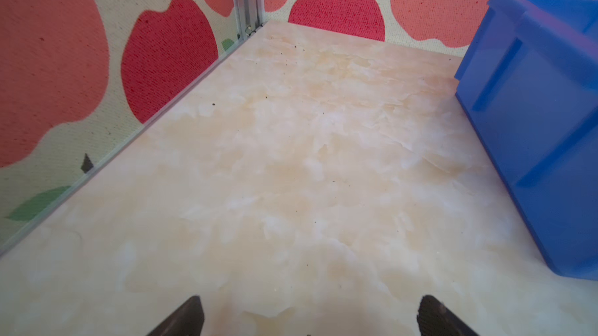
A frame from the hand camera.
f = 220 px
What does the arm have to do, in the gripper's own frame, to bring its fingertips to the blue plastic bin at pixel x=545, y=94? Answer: 16.7 cm to the right / 6.7 cm up / 10.2 cm forward
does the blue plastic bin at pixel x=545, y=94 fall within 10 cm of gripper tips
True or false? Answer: false
